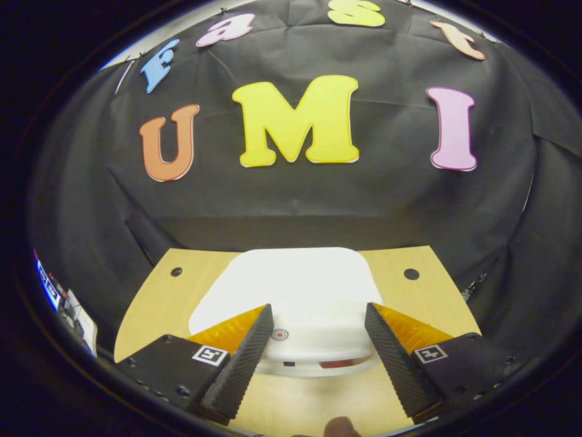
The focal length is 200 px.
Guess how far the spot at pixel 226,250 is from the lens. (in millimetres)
Somewhere near 740 mm.
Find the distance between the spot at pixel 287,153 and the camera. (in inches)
Roughly 20.3 in from the viewpoint.
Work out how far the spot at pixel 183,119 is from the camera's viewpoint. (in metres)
Close to 0.499 m.
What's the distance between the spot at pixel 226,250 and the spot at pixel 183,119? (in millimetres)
587 mm
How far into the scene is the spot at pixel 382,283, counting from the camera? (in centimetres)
The spot at pixel 382,283 sits about 51.4 cm away.
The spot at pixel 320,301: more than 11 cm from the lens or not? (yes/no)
yes
